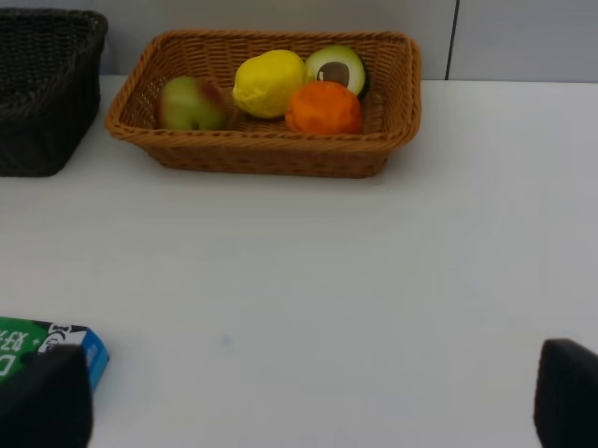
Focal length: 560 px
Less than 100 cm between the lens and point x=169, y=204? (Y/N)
Y

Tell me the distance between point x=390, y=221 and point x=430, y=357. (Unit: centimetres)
14.1 cm

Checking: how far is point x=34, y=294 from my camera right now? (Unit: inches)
18.8 in

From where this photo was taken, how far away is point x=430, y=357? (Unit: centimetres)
41.4 cm

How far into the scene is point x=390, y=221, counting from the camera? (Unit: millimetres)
512 mm

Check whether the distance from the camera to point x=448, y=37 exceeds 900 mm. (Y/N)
N

